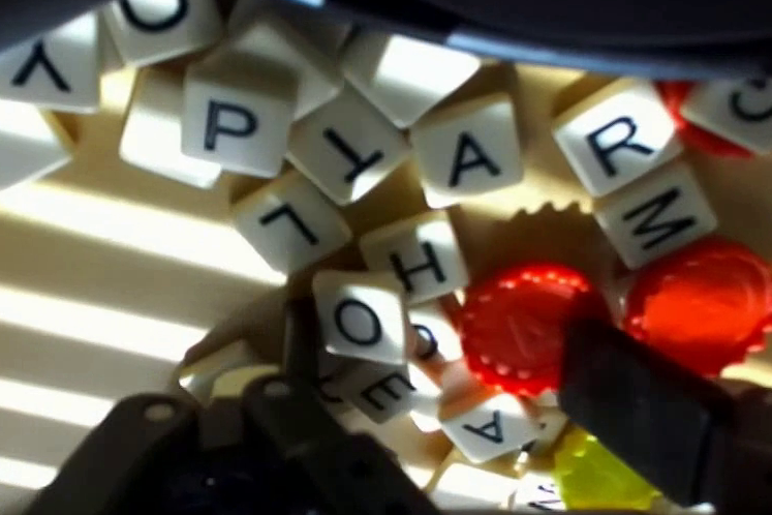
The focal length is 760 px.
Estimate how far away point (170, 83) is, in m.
0.133
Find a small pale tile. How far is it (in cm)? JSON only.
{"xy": [617, 140], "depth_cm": 13.8}
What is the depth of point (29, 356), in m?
0.176
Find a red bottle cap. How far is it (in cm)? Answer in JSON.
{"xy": [521, 308], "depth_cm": 15.6}
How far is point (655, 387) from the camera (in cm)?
12.9
